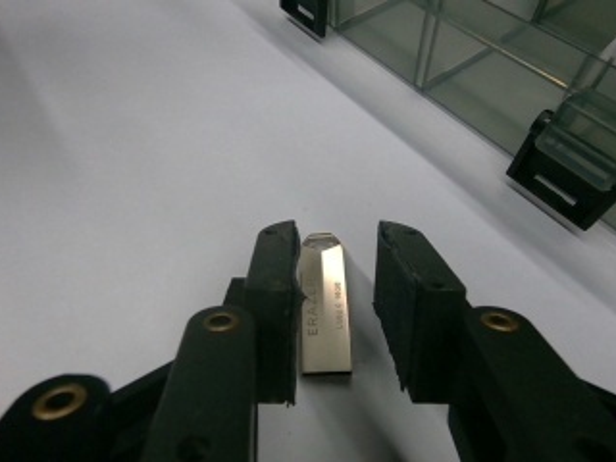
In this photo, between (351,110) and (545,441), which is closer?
(545,441)

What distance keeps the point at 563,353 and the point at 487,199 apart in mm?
47

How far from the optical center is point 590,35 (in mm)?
154

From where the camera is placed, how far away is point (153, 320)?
0.111 metres

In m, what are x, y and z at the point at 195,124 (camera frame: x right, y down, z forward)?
(-0.041, -0.038, 0.149)

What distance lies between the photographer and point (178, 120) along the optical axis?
0.151 metres

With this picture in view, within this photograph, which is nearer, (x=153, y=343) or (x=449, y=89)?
(x=153, y=343)

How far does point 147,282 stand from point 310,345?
0.166 ft

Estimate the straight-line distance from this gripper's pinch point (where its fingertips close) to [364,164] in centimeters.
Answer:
4.0

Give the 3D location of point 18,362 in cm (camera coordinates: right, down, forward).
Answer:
(-7.5, 3.4, 10.7)

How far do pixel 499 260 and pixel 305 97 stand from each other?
8.8 centimetres

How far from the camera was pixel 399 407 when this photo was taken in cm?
9.8

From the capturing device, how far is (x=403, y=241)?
85mm

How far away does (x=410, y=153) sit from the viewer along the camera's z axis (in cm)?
13.8

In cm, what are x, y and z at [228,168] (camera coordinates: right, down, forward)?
(-2.6, -2.1, 13.8)

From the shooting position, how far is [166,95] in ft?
0.519

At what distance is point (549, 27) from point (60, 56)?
19.9 centimetres

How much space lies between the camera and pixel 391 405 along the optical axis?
0.098m

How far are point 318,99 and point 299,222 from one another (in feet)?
0.177

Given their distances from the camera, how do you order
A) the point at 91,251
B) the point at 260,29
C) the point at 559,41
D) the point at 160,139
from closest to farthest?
the point at 559,41, the point at 91,251, the point at 160,139, the point at 260,29

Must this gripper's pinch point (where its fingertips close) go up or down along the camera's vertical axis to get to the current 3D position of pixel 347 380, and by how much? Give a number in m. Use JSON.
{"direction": "down", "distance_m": 0.028}

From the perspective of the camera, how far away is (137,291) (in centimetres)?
11.6

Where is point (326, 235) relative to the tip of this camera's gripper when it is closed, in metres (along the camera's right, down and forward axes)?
(-0.002, -0.007, 0.007)

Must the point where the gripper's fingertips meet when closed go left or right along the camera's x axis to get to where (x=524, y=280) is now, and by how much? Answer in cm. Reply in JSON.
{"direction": "right", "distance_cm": 5.1}

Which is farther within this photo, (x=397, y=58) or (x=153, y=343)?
(x=397, y=58)

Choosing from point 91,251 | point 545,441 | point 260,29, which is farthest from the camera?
point 260,29
